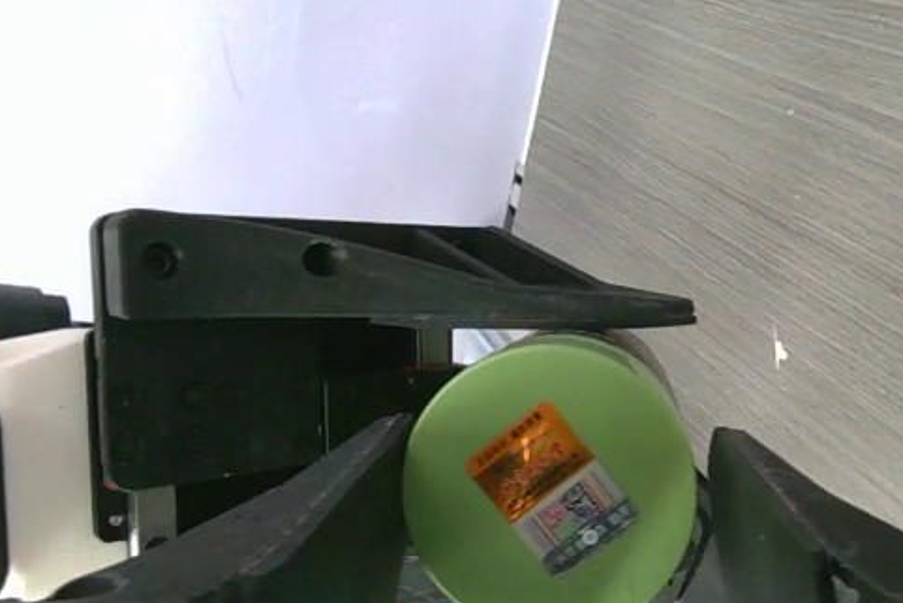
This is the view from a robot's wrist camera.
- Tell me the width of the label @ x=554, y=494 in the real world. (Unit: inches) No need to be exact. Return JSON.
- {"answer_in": 1}
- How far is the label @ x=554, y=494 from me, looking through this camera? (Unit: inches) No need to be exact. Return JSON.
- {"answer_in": 5}
